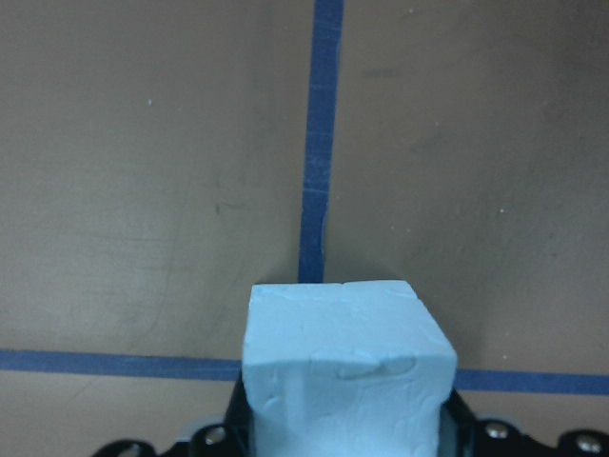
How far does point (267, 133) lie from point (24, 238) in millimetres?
101

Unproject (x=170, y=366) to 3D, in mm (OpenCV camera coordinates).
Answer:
(-56, 57, 182)

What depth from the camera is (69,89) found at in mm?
155

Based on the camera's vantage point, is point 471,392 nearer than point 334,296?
No

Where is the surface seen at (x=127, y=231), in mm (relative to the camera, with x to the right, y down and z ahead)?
(-68, 1, 168)

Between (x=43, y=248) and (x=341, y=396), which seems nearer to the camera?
(x=341, y=396)

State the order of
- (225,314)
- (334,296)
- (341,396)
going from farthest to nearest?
(225,314)
(334,296)
(341,396)

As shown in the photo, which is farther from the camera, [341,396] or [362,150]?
[362,150]

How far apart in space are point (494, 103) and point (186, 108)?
11.0 centimetres

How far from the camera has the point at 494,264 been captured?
17.4 cm

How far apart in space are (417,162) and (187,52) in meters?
0.090

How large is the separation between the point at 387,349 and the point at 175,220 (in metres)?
0.093

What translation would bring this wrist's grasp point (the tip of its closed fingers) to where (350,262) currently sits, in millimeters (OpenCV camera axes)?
(5, -44, 12)

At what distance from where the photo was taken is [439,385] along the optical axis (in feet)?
0.389

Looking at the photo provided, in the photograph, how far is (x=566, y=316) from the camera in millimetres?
180

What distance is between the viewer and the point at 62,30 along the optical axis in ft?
0.492

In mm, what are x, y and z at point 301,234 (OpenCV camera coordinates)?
(-2, 2, 169)

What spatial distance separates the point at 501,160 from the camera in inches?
6.45

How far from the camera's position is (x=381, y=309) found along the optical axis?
0.465 ft

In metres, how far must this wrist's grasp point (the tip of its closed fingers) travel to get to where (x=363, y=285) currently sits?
0.038

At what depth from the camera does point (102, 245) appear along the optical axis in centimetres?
16.9

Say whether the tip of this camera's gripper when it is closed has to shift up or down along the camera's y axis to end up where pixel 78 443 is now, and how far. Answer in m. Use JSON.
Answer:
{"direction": "down", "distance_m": 0.035}

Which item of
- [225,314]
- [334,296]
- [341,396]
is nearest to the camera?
[341,396]

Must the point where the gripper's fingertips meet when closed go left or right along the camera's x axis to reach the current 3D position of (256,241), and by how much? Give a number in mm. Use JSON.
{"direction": "left", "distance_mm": 31}

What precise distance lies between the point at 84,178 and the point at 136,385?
0.285 ft

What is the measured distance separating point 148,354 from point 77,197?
68 mm

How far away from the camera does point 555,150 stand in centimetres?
16.4
